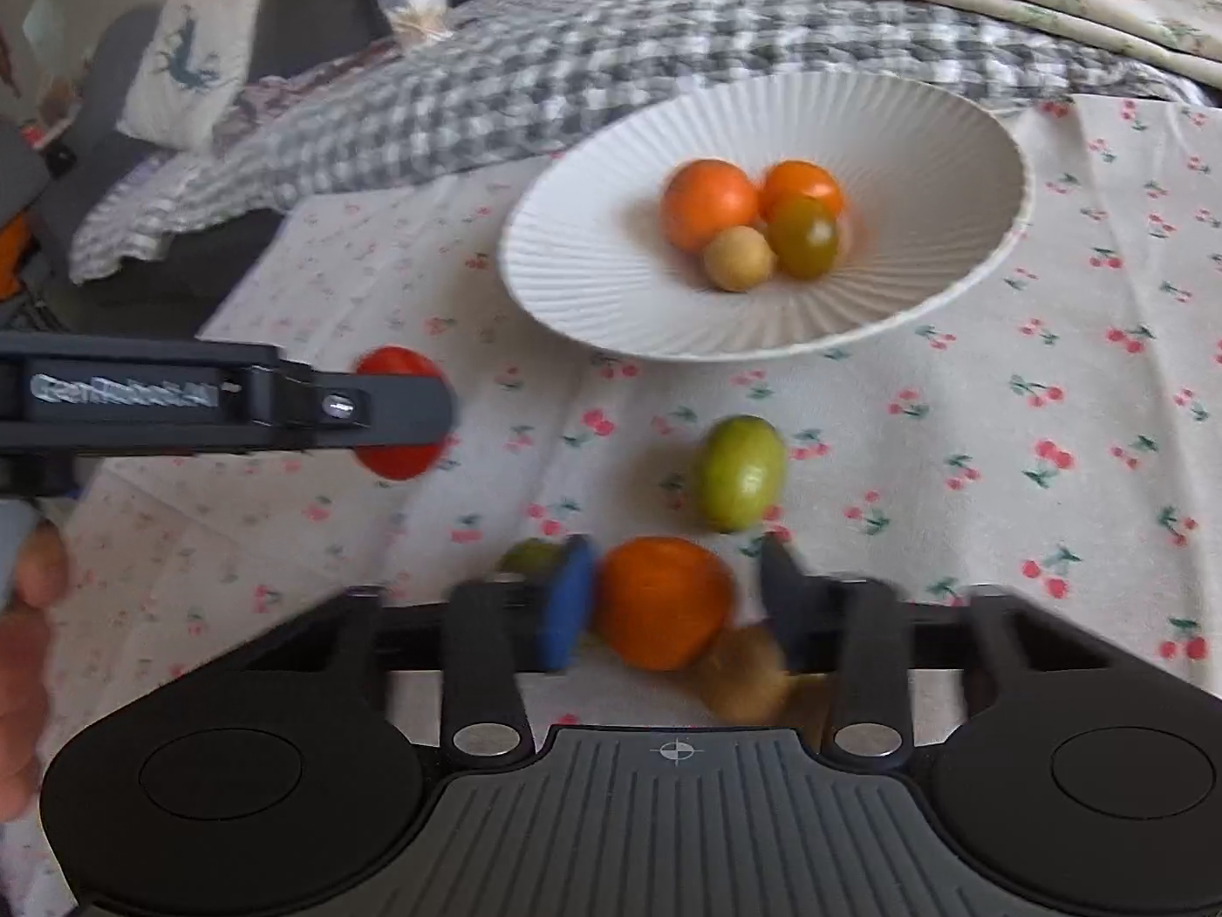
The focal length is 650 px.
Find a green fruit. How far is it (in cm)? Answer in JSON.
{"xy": [741, 473], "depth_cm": 18.0}
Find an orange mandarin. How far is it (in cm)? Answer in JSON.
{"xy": [665, 602], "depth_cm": 12.9}
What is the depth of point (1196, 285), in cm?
19.5
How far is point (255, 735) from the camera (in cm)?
5.0
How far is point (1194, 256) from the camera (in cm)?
20.4
